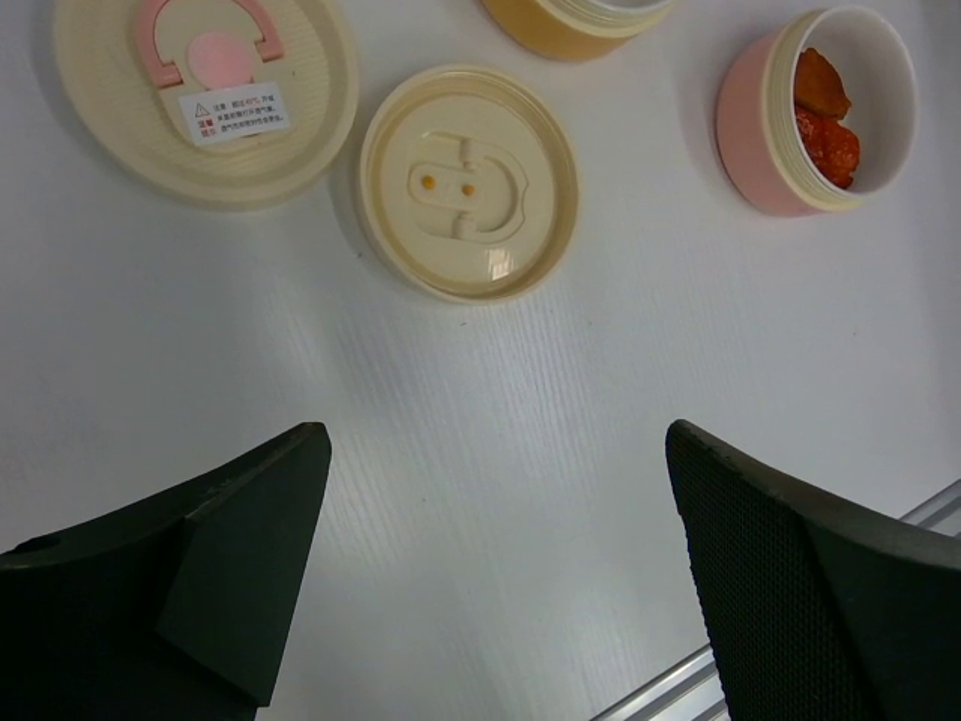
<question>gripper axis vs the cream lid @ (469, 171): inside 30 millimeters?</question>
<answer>No.</answer>
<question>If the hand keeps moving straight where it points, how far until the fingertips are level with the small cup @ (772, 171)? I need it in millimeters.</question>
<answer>Estimated 219 millimeters.</answer>
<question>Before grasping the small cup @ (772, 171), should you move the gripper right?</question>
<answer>Yes.</answer>
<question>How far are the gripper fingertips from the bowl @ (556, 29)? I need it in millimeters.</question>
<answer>I estimate 227 millimeters.</answer>
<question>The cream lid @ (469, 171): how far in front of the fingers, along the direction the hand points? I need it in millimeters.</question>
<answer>Roughly 183 millimeters.</answer>
